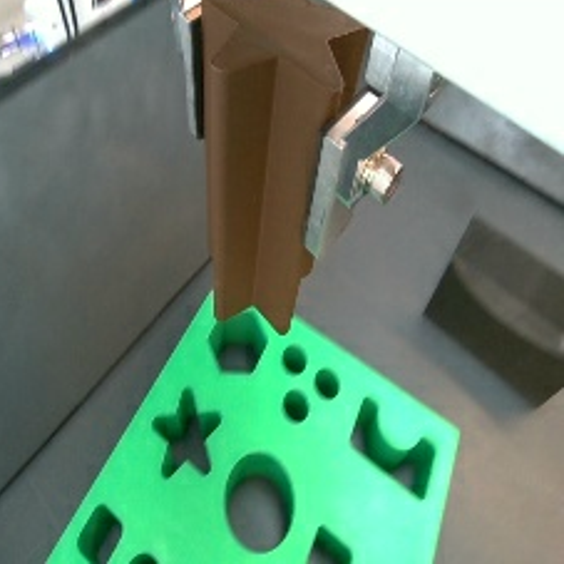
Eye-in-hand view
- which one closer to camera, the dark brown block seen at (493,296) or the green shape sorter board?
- That's the green shape sorter board.
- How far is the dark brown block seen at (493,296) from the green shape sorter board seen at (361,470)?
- ~23.9 cm
